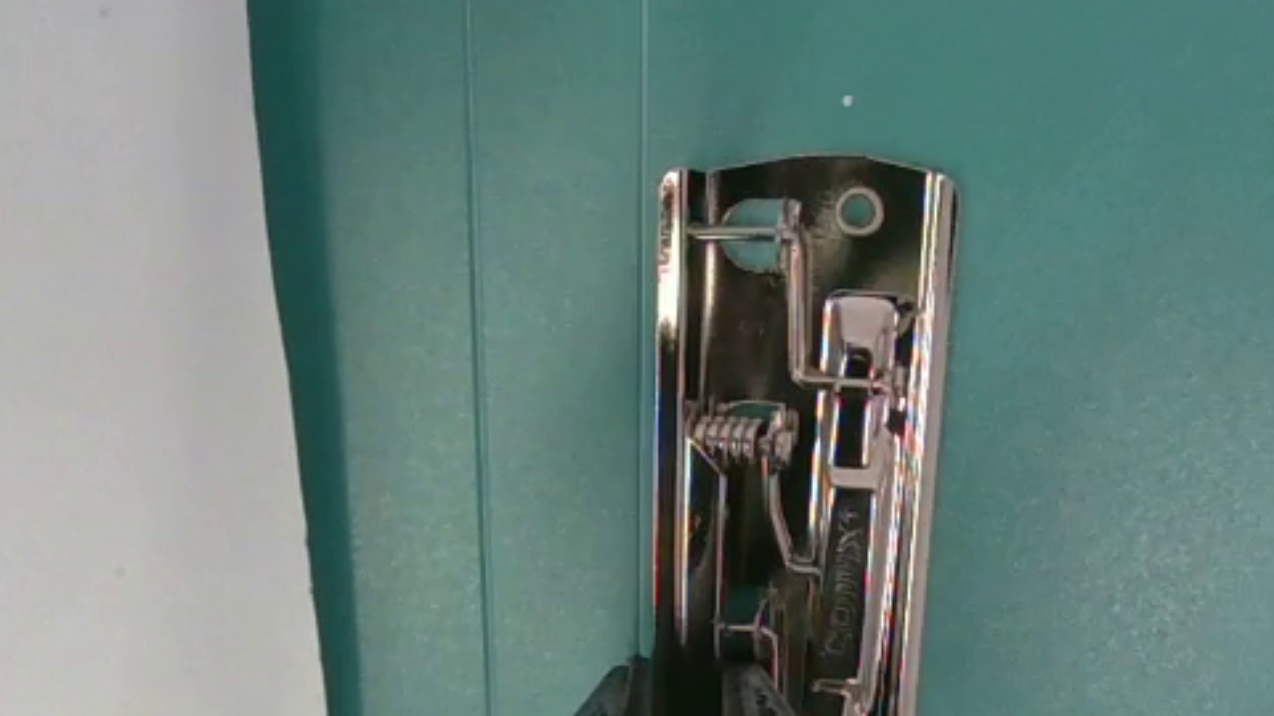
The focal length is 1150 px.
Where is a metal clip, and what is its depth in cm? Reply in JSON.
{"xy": [802, 239], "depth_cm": 13.3}
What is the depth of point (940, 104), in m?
0.129
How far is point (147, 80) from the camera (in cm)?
13.7
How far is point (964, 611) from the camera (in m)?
0.145
